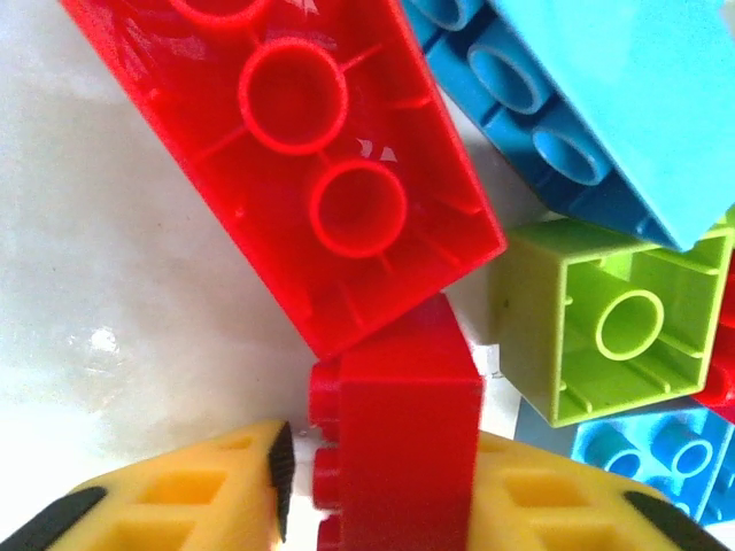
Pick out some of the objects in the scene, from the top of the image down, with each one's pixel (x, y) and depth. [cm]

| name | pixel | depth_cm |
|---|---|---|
| blue toy brick | [619, 115] | 5.3 |
| green toy brick | [594, 321] | 7.6 |
| blue toy brick | [678, 448] | 8.9 |

